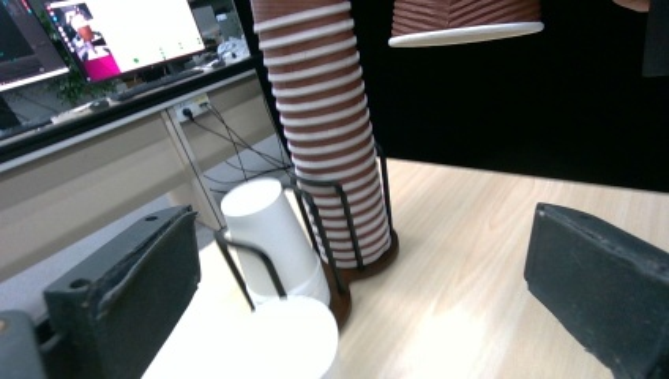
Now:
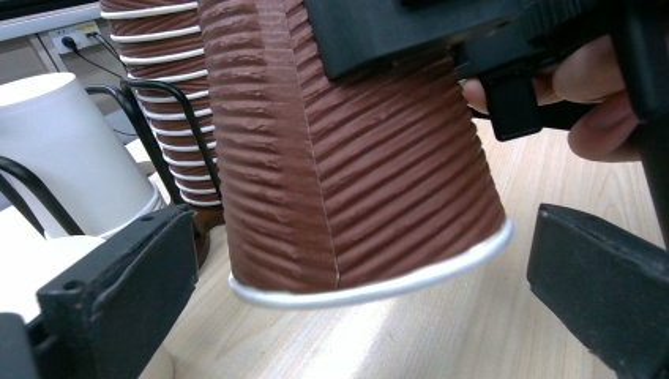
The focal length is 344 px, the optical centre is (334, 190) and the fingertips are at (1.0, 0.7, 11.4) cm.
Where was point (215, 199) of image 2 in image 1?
[353, 260]
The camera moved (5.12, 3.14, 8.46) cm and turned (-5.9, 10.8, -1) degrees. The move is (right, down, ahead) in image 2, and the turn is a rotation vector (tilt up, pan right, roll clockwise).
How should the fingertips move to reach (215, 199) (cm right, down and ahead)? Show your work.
Same point in image 1: (353, 260)
Lens distortion: small
With the camera's turn undone = (353, 260) rotated by (5.9, -10.8, 1) degrees = (287, 224)
Shift in x = 287 - 215 = 72 px
Pixels from centre = 287 - 334 = -47 px
Depth = (focal length * move right - pixels from centre * move ahead) / shift = (344 * 5.12 - (-47) * 8.46) / 72 = (1761.28 - (-397.62)) / 72 = 2158.9 / 72 = 30.0 cm
Right of the camera = (x - centre x) * depth / focal length = (215 - 334) * 30.0 / 344 = -10.4 cm
Down from the camera = (y - centre y) * depth / focal length = (199 - 190) * 30.0 / 344 = 0.8 cm
From the fingertips = (right, down, depth) - fingertips = (-10.4, 0.8, 30.0) - (1.0, 0.7, 11.4) = (-11.4, 0.1, 18.6) cm
Would closing now pinch that exact spot? no
